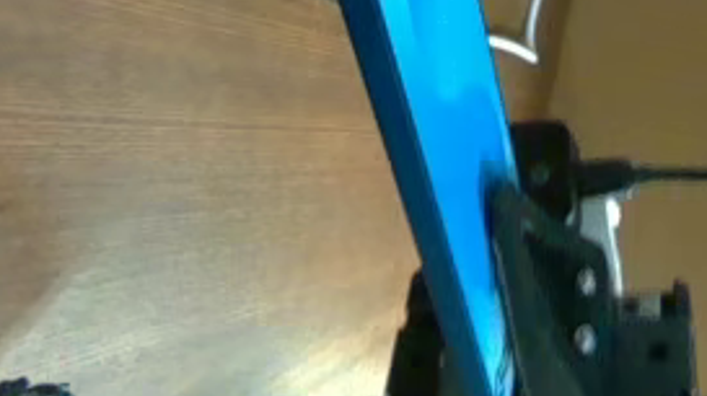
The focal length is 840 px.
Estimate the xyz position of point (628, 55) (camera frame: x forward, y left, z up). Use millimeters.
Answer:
(984, -335, 174)

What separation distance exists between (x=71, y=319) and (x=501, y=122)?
0.207m

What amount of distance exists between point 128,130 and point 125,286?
70 mm

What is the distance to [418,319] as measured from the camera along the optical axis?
0.310m

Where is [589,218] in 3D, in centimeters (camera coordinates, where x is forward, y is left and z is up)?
(31.7, -9.1, -0.8)

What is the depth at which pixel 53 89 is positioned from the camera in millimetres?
315

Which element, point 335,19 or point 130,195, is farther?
point 335,19

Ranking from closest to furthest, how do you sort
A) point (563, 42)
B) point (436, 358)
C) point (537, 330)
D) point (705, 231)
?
point (537, 330), point (436, 358), point (705, 231), point (563, 42)

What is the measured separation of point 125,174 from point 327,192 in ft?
0.612

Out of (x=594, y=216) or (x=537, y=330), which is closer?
(x=537, y=330)

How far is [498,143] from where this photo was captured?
0.232m

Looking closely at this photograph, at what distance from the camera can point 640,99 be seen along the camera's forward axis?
3.206ft

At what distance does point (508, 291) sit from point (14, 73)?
7.25 inches

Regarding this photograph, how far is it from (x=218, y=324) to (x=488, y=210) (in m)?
0.268

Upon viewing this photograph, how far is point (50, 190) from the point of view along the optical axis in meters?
0.328

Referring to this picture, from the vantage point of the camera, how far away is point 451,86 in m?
0.194

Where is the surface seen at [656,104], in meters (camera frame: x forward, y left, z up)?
(0.968, -0.364, 0.111)

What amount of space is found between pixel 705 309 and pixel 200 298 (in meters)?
0.707

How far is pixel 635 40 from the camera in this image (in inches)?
38.52

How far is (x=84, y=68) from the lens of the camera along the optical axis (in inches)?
12.84

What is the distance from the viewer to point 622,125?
988 mm

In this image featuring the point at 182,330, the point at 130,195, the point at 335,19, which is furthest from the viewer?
the point at 335,19
